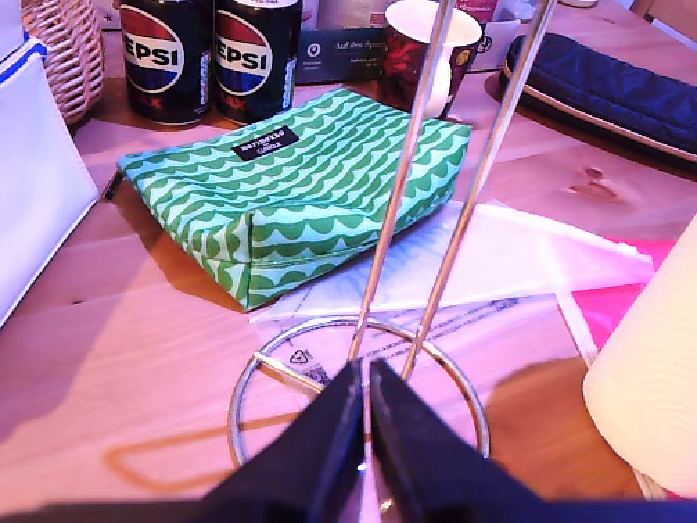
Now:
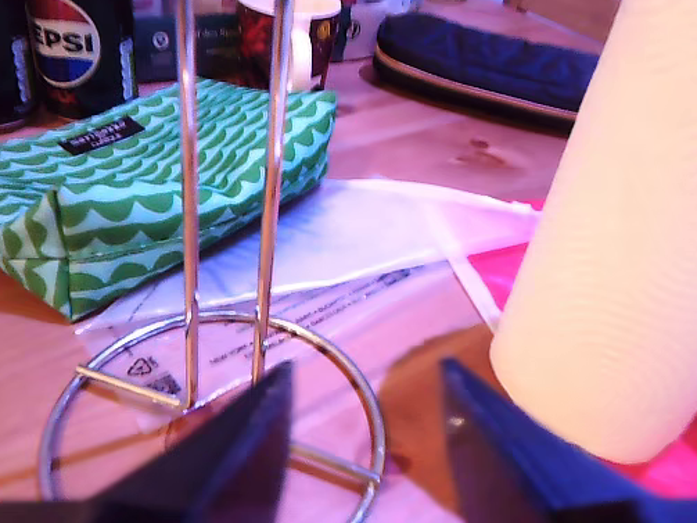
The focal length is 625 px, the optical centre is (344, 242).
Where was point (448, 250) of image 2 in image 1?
[555, 284]
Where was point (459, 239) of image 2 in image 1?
[566, 274]
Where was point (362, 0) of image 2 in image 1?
[497, 18]
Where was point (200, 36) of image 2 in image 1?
[347, 48]
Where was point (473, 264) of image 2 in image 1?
[576, 299]
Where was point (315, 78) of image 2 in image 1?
[448, 98]
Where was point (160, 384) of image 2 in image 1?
[314, 374]
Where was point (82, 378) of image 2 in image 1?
[257, 360]
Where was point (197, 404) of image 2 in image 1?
hidden
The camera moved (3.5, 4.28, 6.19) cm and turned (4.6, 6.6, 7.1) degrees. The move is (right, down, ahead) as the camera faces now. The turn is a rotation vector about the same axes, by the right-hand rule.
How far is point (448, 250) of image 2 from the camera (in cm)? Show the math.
Same point in image 1: (555, 284)
Lens distortion: small
Corrected for the turn = (555, 284) rotated by (-4.6, -6.6, -7.1) degrees = (485, 311)
Parallax in y = 311 - 250 = 61 px
Pixels from centre = 311 - 242 = 69 px
Depth = (focal length * move down - pixels from centre * move ahead) / parallax = (625 * 4.28 - 69 * 6.19) / 61 = (2675 - 427.11) / 61 = 2247.89 / 61 = 36.9 cm
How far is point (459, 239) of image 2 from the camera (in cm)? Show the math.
Same point in image 1: (566, 274)
Lens distortion: small
Corrected for the turn = (566, 274) rotated by (-4.6, -6.6, -7.1) degrees = (494, 300)
Parallax in y = 300 - 239 = 61 px
Pixels from centre = 300 - 242 = 58 px
Depth = (focal length * move down - pixels from centre * move ahead) / parallax = (625 * 4.28 - 58 * 6.19) / 61 = (2675 - 359.02) / 61 = 2315.98 / 61 = 38.0 cm
